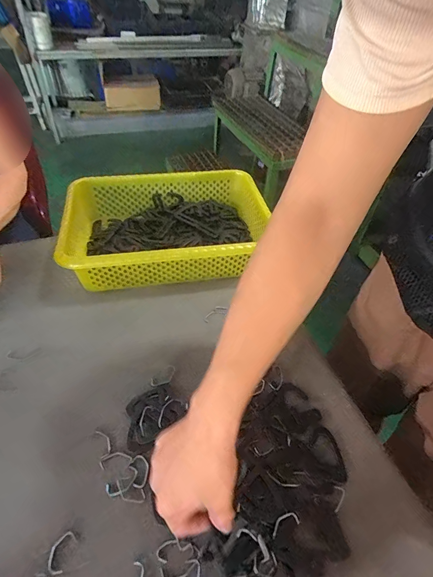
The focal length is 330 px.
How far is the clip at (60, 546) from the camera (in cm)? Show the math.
Endpoints: (72, 530), (50, 576)
True span: about 4.9 cm
Span in the image = sqrt((72 - 50)^2 + (576 - 530)^2) = 51 px
Depth = focal length * true span / span in the image = 330 * 4.9 / 51 = 31.7 cm
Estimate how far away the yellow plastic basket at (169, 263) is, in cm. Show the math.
Endpoints: (57, 234), (267, 223)
True span: about 38.5 cm
Span in the image = sqrt((267 - 57)^2 + (234 - 223)^2) = 210 px
Depth = focal length * true span / span in the image = 330 * 38.5 / 210 = 60.5 cm
